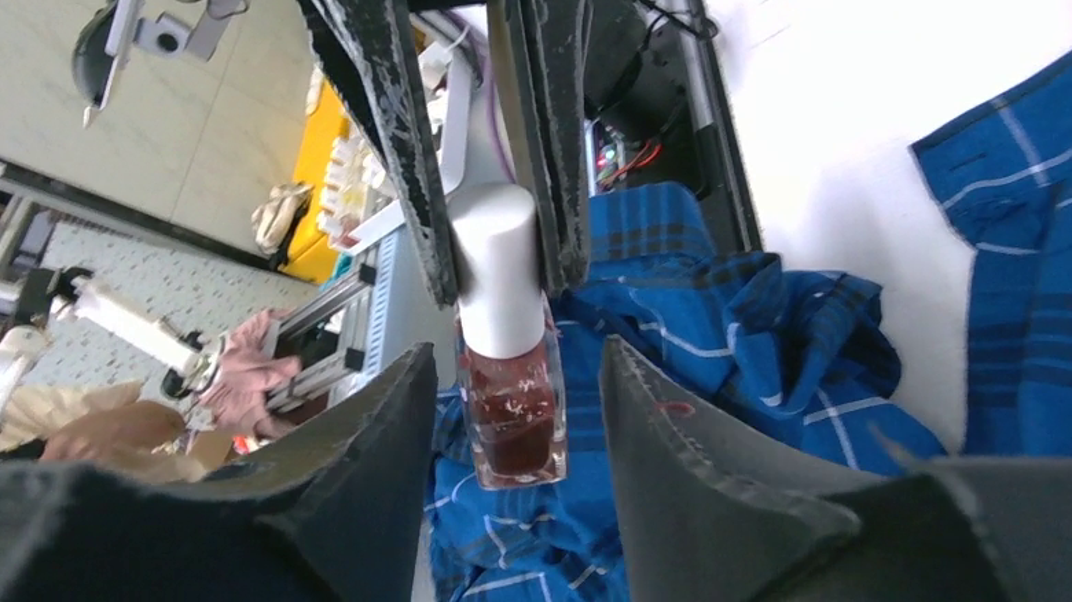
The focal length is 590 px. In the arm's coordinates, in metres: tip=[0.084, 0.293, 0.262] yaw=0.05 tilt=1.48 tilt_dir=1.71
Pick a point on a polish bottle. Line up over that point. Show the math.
Polish bottle: pixel (506, 334)
Going straight down, the gripper lands at: (876, 492)
Offset right in the picture: about 0.026 m (measured parallel to the ground, though from here the point appears left of the landing spot)
Offset up in the picture: about -0.016 m (measured parallel to the ground, though from here the point appears above the landing spot)
Picture right, in the arm's axes = (cos(yaw), sin(yaw)) = (cos(0.05), sin(0.05)) = (0.999, 0.050)
Picture up, in the arm's axes = (-sin(yaw), cos(yaw)) = (-0.050, 0.999)
Move = offset right * picture right + offset up * picture up = 0.026 * (0.999, 0.050) + (-0.016) * (-0.050, 0.999) = (0.027, -0.015) m
Target = tip + move = (0.084, 0.293) + (0.027, -0.015) = (0.111, 0.278) m
Distance to move = sqrt(0.027^2 + (-0.015)^2) = 0.031 m
Lined up to begin with (within 0.02 m)? 0.031 >= 0.02, so no
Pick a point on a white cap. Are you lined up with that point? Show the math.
White cap: pixel (489, 209)
Going straight down, the gripper lands at: (876, 492)
Offset right in the picture: about 0.040 m (measured parallel to the ground, though from here the point appears left of the landing spot)
Offset up in the picture: about -0.004 m
Picture right, in the arm's axes = (cos(yaw), sin(yaw)) = (cos(0.05), sin(0.05)) = (0.999, 0.050)
Picture up, in the arm's axes = (-sin(yaw), cos(yaw)) = (-0.050, 0.999)
Move = offset right * picture right + offset up * picture up = 0.040 * (0.999, 0.050) + (-0.004) * (-0.050, 0.999) = (0.040, -0.002) m
Target = tip + move = (0.084, 0.293) + (0.040, -0.002) = (0.124, 0.291) m
Distance to move = sqrt(0.040^2 + (-0.002)^2) = 0.040 m
Lined up (within 0.02 m)? 0.040 >= 0.02, so no
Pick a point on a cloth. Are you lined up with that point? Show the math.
Cloth: pixel (762, 334)
Going straight down, the gripper lands at: (876, 492)
Offset right in the picture: about 0.012 m (measured parallel to the ground, though from here the point appears left of the landing spot)
Offset up in the picture: about 0.040 m
Picture right, in the arm's axes = (cos(yaw), sin(yaw)) = (cos(0.05), sin(0.05)) = (0.999, 0.050)
Picture up, in the arm's axes = (-sin(yaw), cos(yaw)) = (-0.050, 0.999)
Move = offset right * picture right + offset up * picture up = 0.012 * (0.999, 0.050) + 0.040 * (-0.050, 0.999) = (0.010, 0.041) m
Target = tip + move = (0.084, 0.293) + (0.010, 0.041) = (0.094, 0.334) m
Distance to move = sqrt(0.010^2 + 0.041^2) = 0.042 m
Lined up (within 0.02 m)? 0.042 >= 0.02, so no
